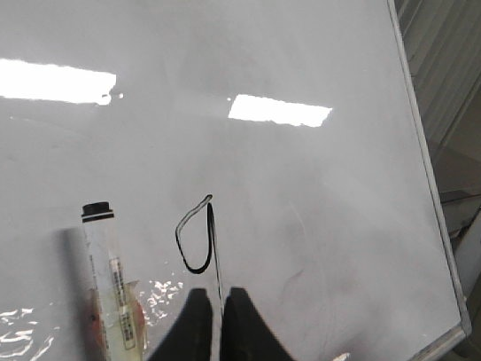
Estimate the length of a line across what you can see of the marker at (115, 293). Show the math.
Real span ≈ 1.6 cm
Endpoints: (96, 297), (129, 291)
Span in the image = √((129 − 96)² + (297 − 291)²) = 34 px
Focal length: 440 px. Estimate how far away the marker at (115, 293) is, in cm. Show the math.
Distance = focal length × real span / span in the image = 440 × 1.6 / 34 = 20.7 cm
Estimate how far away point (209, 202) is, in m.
0.30
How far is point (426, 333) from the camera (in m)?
0.51
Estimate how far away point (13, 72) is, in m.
0.22
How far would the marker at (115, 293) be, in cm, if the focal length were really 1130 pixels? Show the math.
Distance = focal length × real span / span in the image = 1130 × 1.6 / 34 = 53.2 cm
